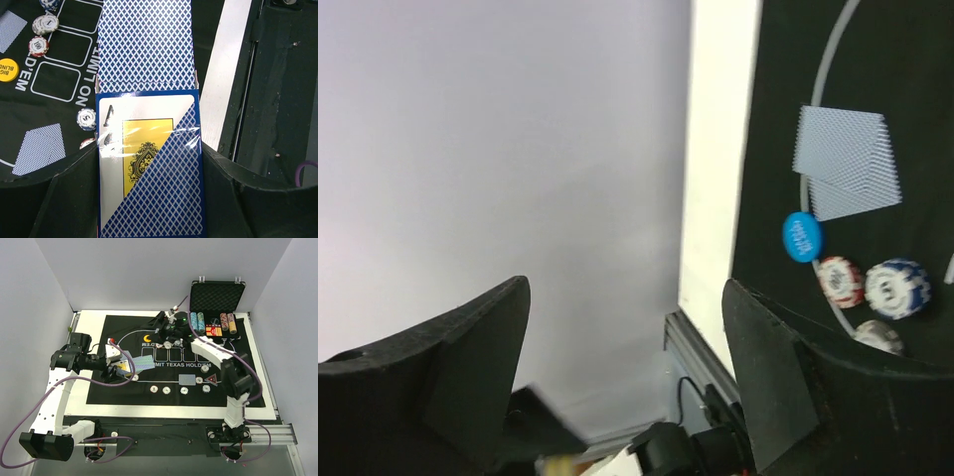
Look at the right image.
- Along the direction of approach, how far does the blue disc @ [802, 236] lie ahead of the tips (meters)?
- about 0.163 meters
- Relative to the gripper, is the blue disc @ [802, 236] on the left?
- no
